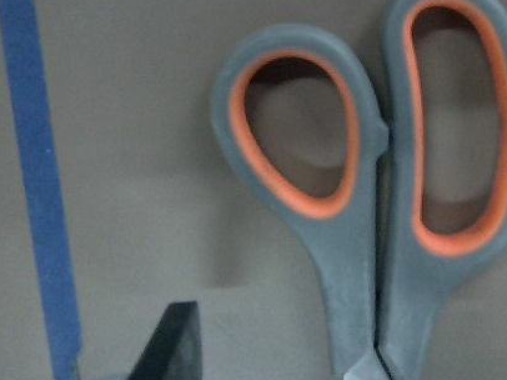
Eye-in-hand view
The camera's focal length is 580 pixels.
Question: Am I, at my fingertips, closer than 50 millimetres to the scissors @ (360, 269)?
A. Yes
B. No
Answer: A. Yes

